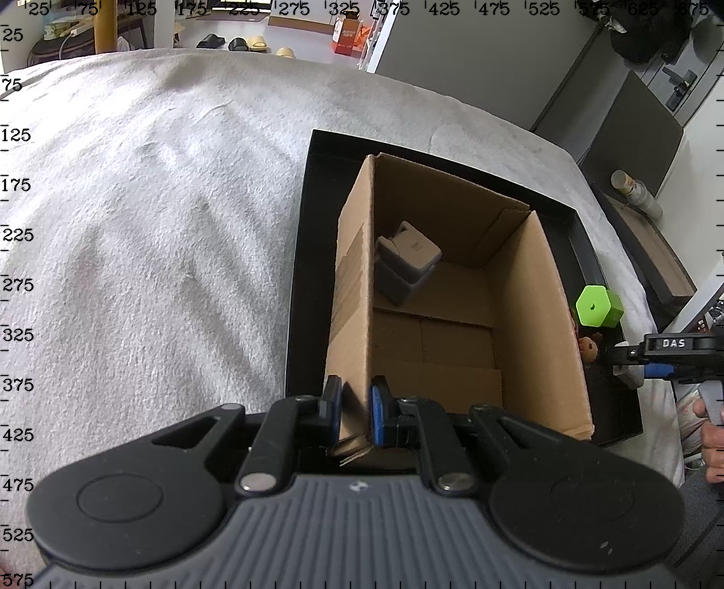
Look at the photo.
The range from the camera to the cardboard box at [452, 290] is 30.7 centimetres.
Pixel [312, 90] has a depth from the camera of 49.6 centimetres.
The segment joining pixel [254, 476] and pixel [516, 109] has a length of 198.8 centimetres.
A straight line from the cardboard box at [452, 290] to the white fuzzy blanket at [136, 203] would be 32.9 centimetres long.
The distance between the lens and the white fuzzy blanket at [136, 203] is 28.0 centimetres.
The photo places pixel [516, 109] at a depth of 146.5 centimetres.
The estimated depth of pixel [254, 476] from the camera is 6.0 centimetres.
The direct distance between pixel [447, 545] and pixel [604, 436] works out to 38.2 centimetres.
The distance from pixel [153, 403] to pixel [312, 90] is 53.3 centimetres.
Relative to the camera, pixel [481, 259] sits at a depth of 31.8 centimetres.
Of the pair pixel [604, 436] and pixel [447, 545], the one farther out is pixel [604, 436].
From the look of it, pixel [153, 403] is 20.3 centimetres from the camera.
